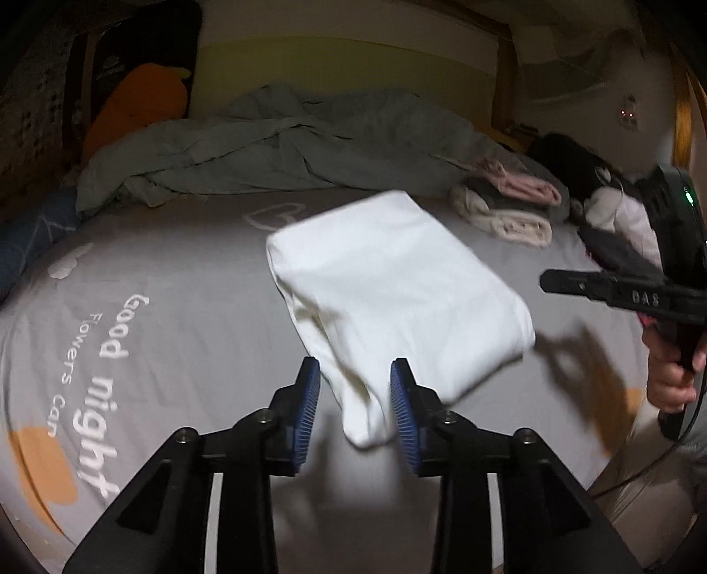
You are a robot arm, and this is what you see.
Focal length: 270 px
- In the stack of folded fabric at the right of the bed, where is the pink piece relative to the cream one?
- The pink piece is on top of the stack, above the cream one.
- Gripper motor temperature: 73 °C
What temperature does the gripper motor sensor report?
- 73 °C
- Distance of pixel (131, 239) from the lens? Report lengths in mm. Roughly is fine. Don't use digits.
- Three hundred forty-one millimetres.
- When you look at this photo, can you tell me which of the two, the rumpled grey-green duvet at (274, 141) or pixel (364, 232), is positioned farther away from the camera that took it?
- The rumpled grey-green duvet at (274, 141).
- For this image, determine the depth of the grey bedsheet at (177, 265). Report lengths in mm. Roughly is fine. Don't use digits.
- Two hundred ninety-four millimetres.
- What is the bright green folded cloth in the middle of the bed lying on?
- The cloth is white; it's on a grey sheet.
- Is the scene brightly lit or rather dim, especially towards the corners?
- Rather dim, with dark corners.
